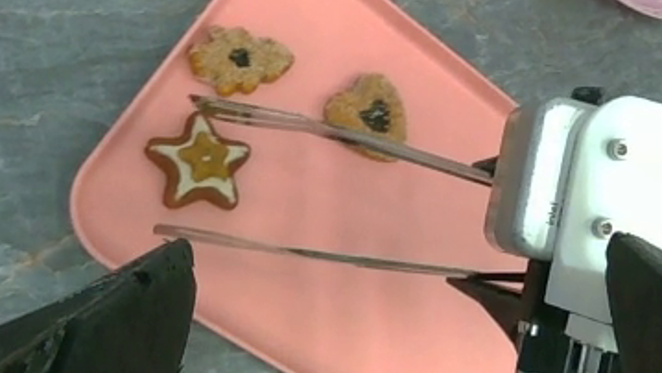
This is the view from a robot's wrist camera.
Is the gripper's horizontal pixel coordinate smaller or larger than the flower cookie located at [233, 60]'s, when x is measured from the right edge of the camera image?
smaller
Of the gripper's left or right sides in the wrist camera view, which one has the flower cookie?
left
